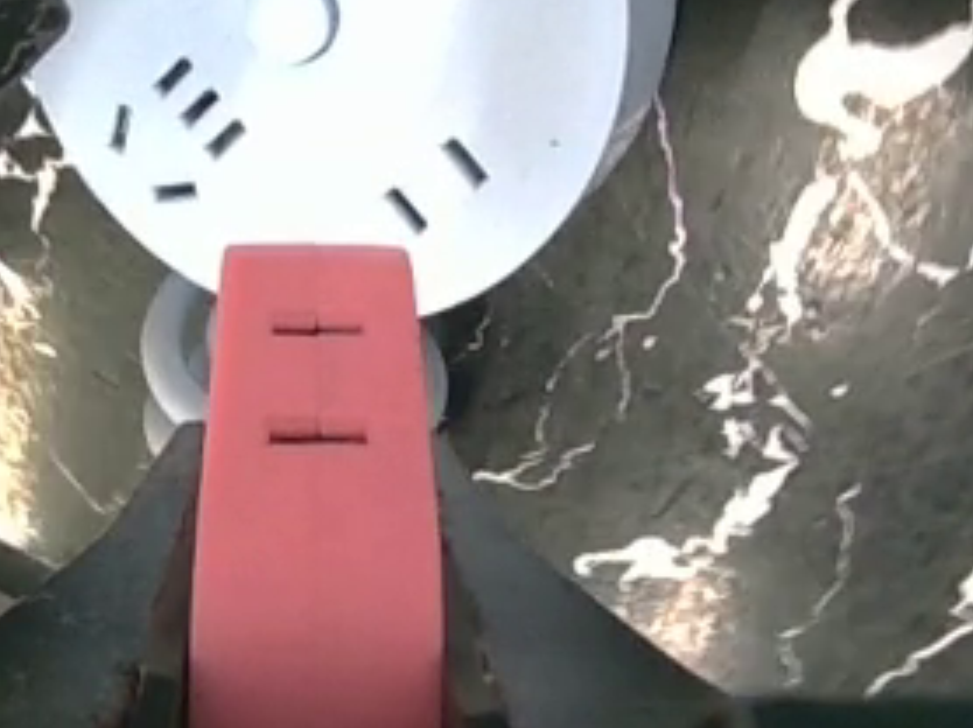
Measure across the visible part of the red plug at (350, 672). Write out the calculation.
Physical size ≈ 1.6 cm
Endpoints: (190, 672), (442, 672)
Apparent size = 442 − 190 = 252 px
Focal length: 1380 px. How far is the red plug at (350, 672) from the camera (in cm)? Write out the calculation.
Depth = focal length × physical size / apparent size = 1380 × 1.6 / 252 = 8.8 cm
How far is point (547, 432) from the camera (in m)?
0.254
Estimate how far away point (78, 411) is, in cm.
30.6
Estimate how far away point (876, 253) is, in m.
0.213
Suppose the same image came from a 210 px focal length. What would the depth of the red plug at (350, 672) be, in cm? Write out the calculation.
Depth = focal length × physical size / apparent size = 210 × 1.6 / 252 = 1.3 cm
